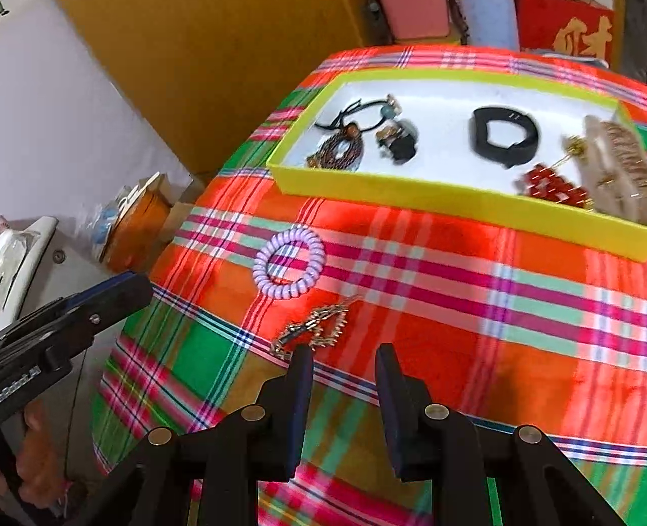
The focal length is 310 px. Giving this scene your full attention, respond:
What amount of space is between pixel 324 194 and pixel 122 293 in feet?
0.493

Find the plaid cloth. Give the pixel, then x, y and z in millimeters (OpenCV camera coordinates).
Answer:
(546,316), at (117, 27, 131)

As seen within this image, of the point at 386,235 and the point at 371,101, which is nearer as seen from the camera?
the point at 386,235

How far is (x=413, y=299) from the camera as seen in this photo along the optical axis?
165 mm

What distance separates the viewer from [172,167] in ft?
3.567

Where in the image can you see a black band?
(503, 136)

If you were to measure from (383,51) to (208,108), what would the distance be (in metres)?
0.696

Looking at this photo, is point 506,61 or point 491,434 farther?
point 506,61

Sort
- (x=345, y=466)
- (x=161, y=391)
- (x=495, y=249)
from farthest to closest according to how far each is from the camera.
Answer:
(x=161, y=391), (x=495, y=249), (x=345, y=466)

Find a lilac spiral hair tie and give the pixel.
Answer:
(263, 275)

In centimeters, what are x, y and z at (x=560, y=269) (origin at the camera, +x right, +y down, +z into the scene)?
(13.4, 0.2, 13.9)

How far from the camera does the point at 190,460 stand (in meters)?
0.063

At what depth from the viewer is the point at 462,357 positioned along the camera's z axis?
0.456 ft

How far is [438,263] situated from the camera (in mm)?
170

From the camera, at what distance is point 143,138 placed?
941 millimetres

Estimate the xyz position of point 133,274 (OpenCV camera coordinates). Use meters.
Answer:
(-0.105, 0.005, 0.149)

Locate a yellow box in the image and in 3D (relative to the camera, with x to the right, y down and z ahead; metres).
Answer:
(445,199), at (0.072, -0.038, 0.171)

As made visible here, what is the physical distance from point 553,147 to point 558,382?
0.177 m

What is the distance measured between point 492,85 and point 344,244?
20.1 centimetres

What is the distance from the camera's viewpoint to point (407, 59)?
0.321 meters

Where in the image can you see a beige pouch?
(622, 174)

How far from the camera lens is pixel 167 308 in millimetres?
231
